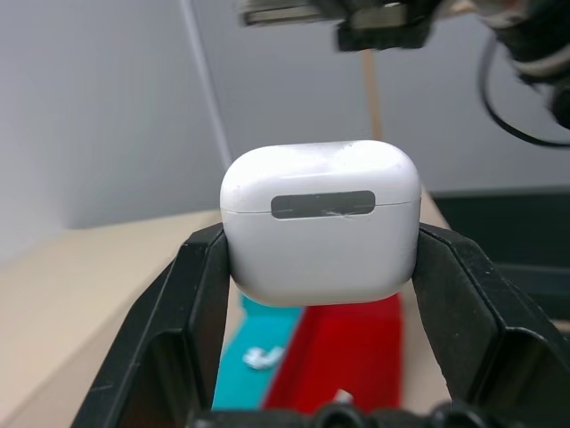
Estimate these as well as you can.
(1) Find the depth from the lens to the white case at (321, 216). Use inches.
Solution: 3.3 inches
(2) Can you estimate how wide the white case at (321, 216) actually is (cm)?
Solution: 4.9 centimeters
